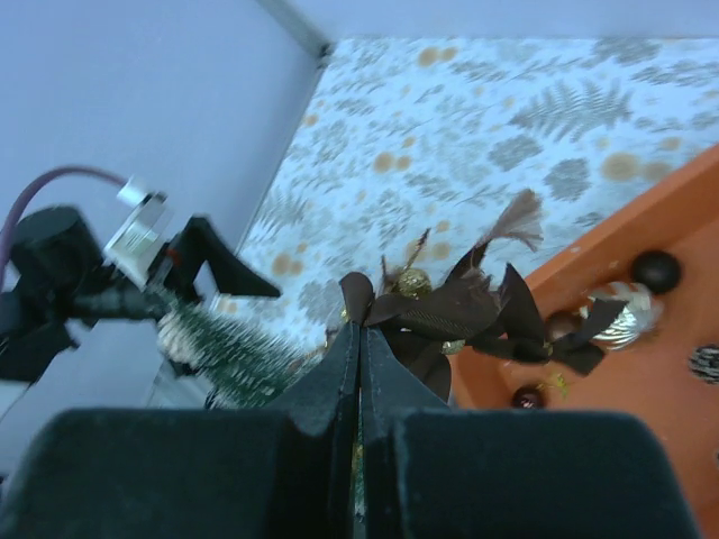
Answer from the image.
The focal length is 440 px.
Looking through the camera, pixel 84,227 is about 15.9 in away.
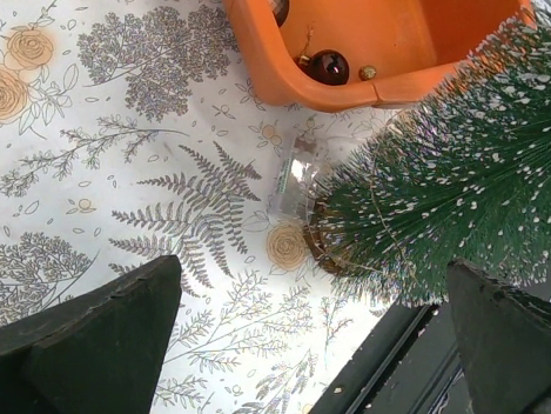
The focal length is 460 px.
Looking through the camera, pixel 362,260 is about 11.4 in away.
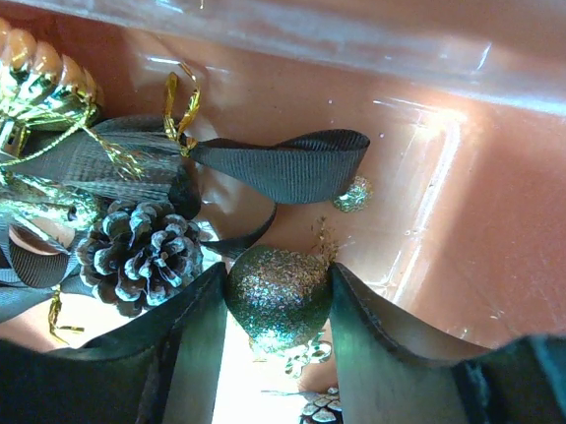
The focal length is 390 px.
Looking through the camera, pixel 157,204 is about 4.7 in away.
